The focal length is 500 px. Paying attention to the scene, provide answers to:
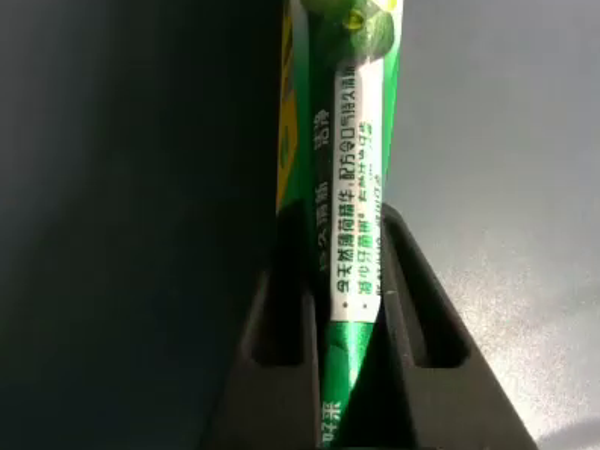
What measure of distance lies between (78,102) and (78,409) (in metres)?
0.096

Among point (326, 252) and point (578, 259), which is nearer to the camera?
point (326, 252)

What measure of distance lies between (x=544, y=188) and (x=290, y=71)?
0.320 ft

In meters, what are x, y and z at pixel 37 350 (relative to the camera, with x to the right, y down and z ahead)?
(-0.074, 0.036, 0.138)

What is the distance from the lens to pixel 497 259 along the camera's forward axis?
0.154 metres

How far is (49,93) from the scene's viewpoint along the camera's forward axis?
16.4 centimetres

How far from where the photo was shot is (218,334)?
0.143 meters

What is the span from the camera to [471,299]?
0.150 meters

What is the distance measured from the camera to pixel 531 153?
0.164 metres

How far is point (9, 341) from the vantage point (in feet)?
0.456

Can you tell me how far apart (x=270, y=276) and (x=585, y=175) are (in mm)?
126

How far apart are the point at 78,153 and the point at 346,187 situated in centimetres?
10.1

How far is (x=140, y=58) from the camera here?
16.8 centimetres

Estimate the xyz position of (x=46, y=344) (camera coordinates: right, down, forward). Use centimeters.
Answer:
(-7.2, 3.4, 13.9)

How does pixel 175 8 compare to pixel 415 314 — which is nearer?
pixel 415 314

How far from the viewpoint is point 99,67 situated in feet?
0.547
